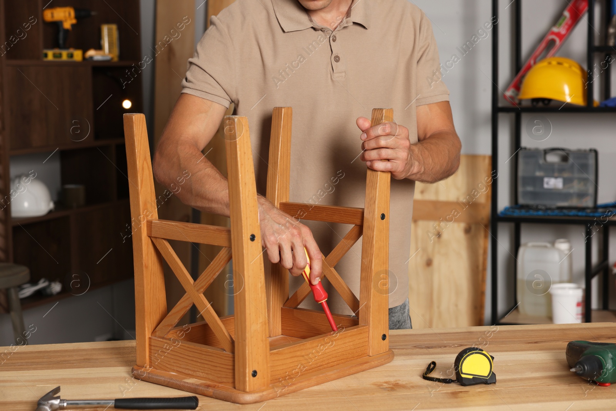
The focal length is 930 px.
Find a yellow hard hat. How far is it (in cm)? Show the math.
Location: (556, 81)
Opposite edges: (523, 81), (586, 83)
Size in the image = sqrt((586 - 523)**2 + (83 - 81)**2) = 63 px
True size ~ 22.8 cm
Distance from the camera = focal length * true size / size in the image = 930 * 22.8 / 63 = 336.6 cm
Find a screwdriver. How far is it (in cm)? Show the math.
Location: (318, 293)
Opposite edges: (303, 248), (335, 330)
Size in the image = sqrt((335 - 303)**2 + (330 - 248)**2) = 88 px
True size ~ 16.7 cm
Distance from the camera = focal length * true size / size in the image = 930 * 16.7 / 88 = 176.5 cm
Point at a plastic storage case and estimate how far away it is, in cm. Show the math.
Location: (557, 177)
Opposite edges: (517, 175), (596, 179)
Size in the image = sqrt((596 - 517)**2 + (179 - 175)**2) = 79 px
True size ~ 31.1 cm
Distance from the camera = focal length * true size / size in the image = 930 * 31.1 / 79 = 366.1 cm
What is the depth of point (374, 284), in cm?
179.1
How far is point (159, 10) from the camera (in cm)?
419.9
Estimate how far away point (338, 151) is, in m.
2.235
